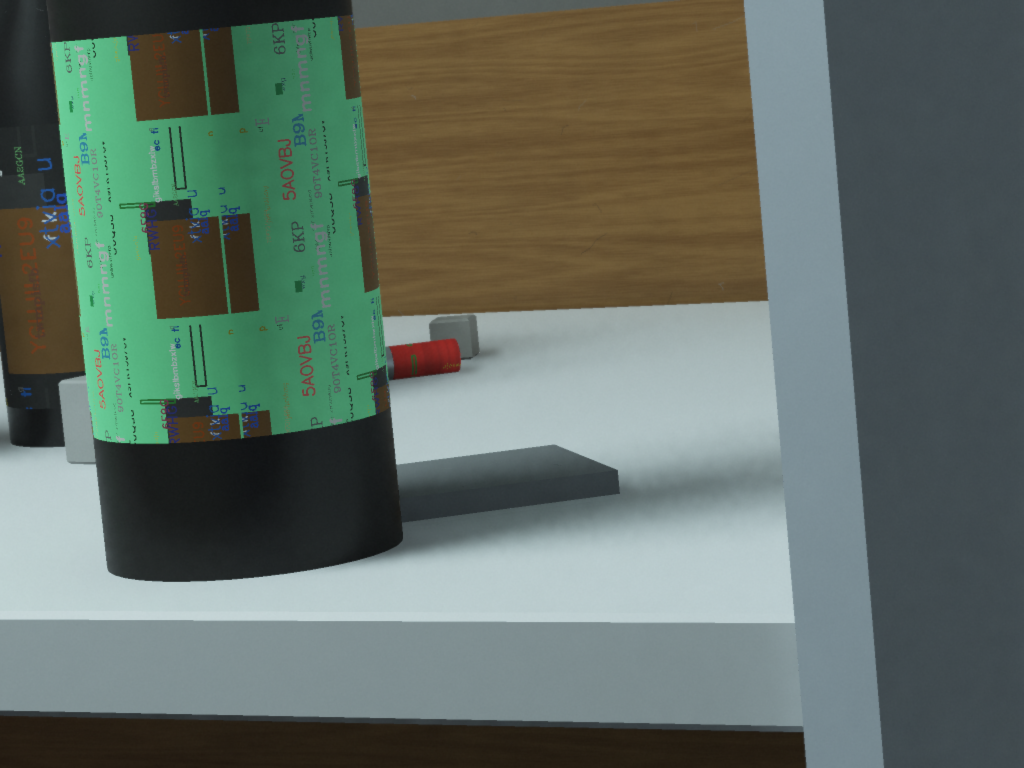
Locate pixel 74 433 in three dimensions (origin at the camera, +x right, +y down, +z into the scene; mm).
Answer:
(-160, 18, 1210)

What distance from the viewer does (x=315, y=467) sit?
94.1cm

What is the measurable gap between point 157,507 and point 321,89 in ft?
0.419

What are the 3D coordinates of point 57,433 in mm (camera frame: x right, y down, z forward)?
(-174, 19, 1266)

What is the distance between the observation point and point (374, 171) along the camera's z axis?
5.438ft

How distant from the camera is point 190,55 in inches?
36.22

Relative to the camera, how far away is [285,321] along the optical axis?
93.3 cm

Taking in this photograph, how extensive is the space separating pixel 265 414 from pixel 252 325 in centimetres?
2.5

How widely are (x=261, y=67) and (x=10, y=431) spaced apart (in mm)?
399

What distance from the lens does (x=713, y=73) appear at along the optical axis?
1570 millimetres

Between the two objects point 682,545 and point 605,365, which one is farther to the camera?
point 605,365

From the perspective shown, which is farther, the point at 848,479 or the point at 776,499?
the point at 776,499

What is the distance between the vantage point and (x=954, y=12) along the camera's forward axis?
2.828 ft

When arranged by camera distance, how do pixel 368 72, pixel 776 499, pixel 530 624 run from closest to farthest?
pixel 530 624
pixel 776 499
pixel 368 72

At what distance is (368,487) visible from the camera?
95.5cm

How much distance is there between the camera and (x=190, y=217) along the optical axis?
0.926 m

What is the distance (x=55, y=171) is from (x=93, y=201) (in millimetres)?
318
